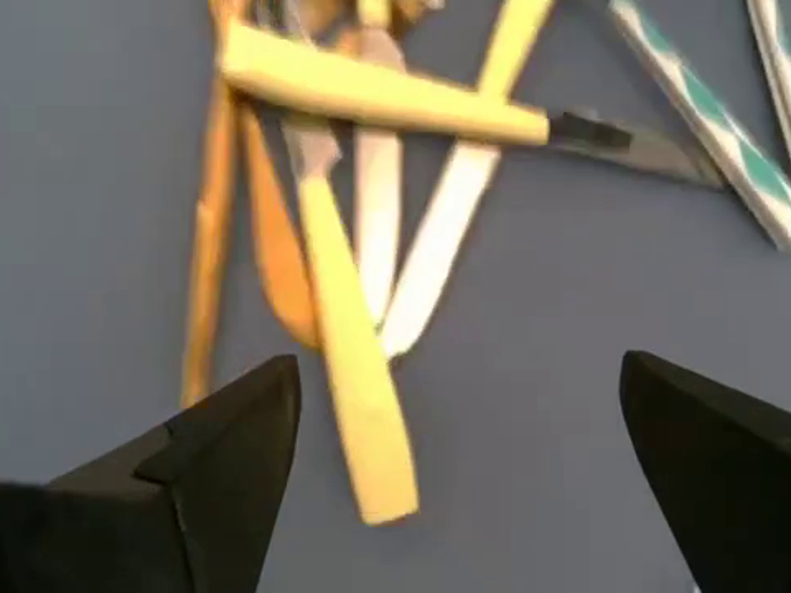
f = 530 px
[request] How wide is the pale yellow handle at column 374, row 435 where the fingers would close on it? Reply in plain English.
[reply] Edge to edge, the pale yellow handle at column 374, row 435 spans 1.6 cm.
[request] How long does the pale yellow handle at column 374, row 435 measure from end to end? Reply in plain English.
[reply] A ruler laid along the pale yellow handle at column 374, row 435 would read about 11.0 cm.
[request] Depth-wise, the green-and-white handle at column 788, row 219 or the pale yellow handle at column 374, row 435: which comes first? Reply in plain English.
[reply] Of the green-and-white handle at column 788, row 219 and the pale yellow handle at column 374, row 435, the lower depth value goes to the pale yellow handle.
[request] Can you measure the green-and-white handle at column 788, row 219 to the pale yellow handle at column 374, row 435? Reply in plain English.
[reply] The direct distance between the green-and-white handle at column 788, row 219 and the pale yellow handle at column 374, row 435 works out to 17.8 cm.
